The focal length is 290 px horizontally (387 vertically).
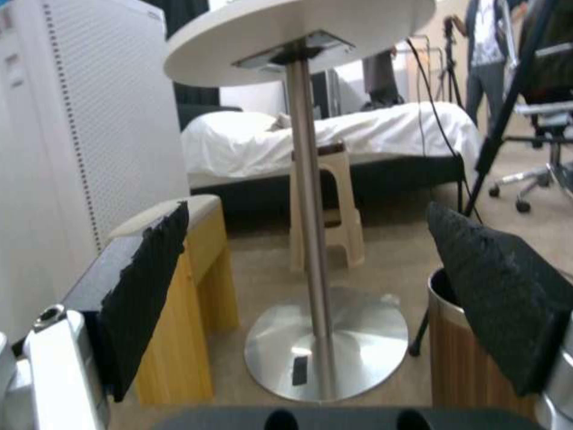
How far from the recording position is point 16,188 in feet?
4.324

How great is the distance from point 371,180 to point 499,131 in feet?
3.995

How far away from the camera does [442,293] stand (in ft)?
2.203

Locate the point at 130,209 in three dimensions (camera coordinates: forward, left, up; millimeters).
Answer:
(1142, 610, 17)

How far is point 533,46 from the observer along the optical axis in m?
0.585

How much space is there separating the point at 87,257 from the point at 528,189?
236.9 centimetres

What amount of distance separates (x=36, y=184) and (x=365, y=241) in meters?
1.548

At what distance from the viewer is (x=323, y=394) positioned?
0.806 meters

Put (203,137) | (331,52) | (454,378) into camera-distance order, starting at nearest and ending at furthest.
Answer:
1. (454,378)
2. (331,52)
3. (203,137)

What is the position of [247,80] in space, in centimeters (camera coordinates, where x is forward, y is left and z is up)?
(109.6, 14.4, 37.7)

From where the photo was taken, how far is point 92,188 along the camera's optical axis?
1.005 metres

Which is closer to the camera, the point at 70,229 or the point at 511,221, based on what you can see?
the point at 70,229

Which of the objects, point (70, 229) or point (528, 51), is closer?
point (528, 51)

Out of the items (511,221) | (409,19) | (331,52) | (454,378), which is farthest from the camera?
(511,221)

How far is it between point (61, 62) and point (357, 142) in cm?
148.0

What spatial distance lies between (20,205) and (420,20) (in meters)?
1.697

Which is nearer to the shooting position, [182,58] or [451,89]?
[182,58]

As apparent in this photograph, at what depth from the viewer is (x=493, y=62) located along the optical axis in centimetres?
323.7

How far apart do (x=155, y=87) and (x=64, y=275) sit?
67.0cm

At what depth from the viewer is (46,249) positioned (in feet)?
3.543

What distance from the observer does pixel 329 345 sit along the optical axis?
38.52 inches

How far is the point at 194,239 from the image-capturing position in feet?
2.785

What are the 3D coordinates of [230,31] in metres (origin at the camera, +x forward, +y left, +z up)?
(0.636, 0.122, 0.300)
